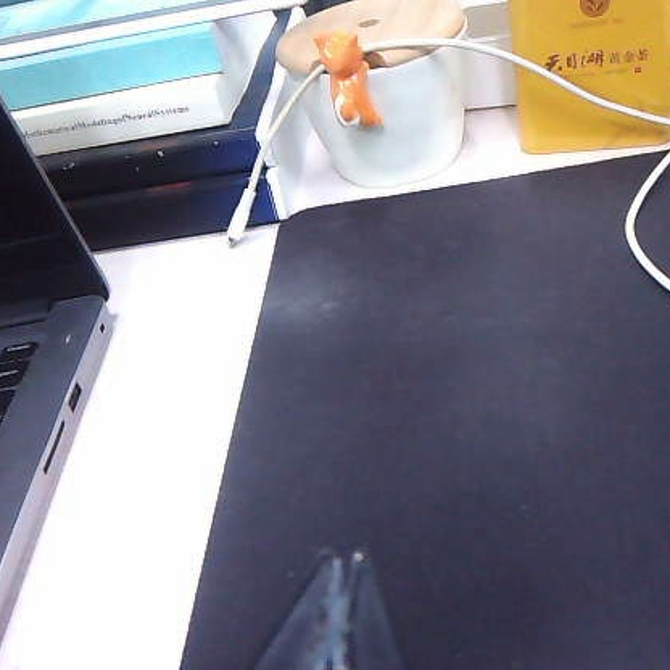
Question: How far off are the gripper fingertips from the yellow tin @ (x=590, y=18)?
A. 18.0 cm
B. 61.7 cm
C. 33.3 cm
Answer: C

